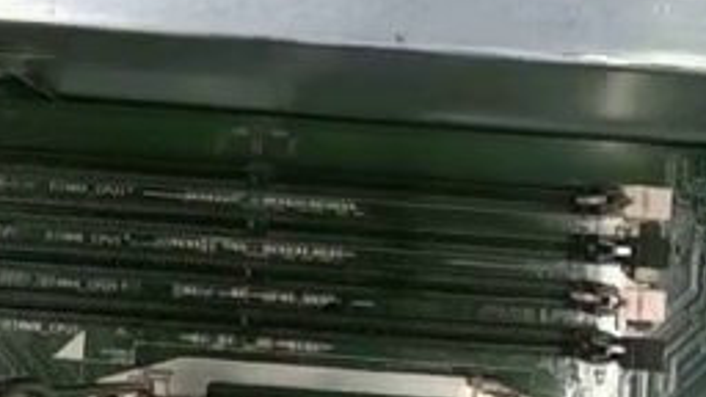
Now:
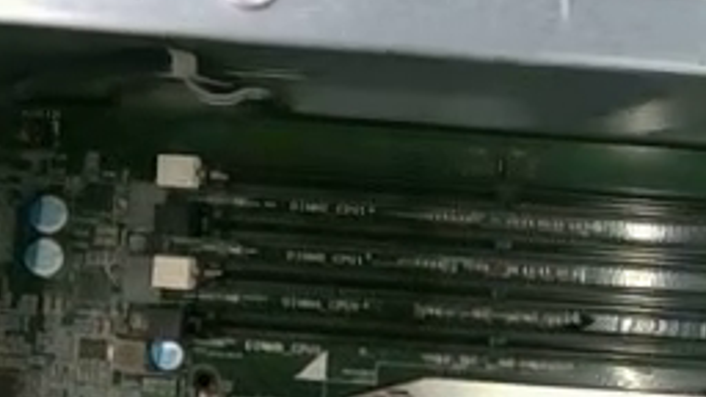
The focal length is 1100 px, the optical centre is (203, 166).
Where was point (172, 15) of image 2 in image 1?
out of view
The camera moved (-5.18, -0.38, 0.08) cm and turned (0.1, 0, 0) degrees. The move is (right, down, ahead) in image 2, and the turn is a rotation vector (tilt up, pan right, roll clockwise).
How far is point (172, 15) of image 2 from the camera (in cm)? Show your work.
Match in image 1: out of view, so can't triangulate
Depth by eye ≈ 8.7 cm
